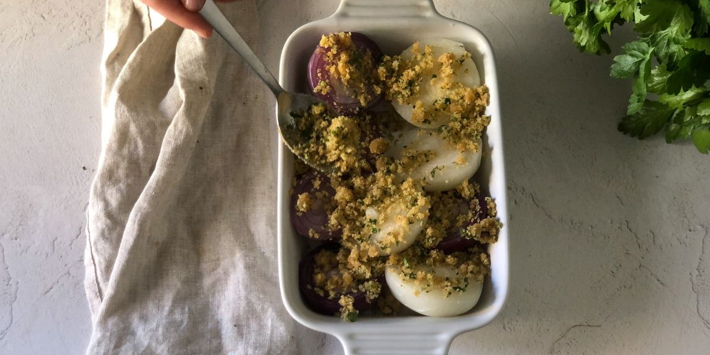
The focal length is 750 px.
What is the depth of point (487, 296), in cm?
55.5
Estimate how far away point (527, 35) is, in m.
0.643
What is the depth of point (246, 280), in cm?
61.2
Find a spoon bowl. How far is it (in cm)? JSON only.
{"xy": [290, 124], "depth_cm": 56.4}
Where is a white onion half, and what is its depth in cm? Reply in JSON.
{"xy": [433, 297], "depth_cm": 53.8}
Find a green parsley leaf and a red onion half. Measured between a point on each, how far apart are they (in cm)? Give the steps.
Green parsley leaf: pixel (646, 120), depth ~ 60.3 cm
Red onion half: pixel (337, 86), depth ~ 56.6 cm
Difference across the image ~ 24.8 cm
Depth difference = 60.3 - 56.6 = 3.7 cm
Total distance = sqrt(difference across the image**2 + depth difference**2) = sqrt(24.8**2 + 3.7**2) = 25.1 cm
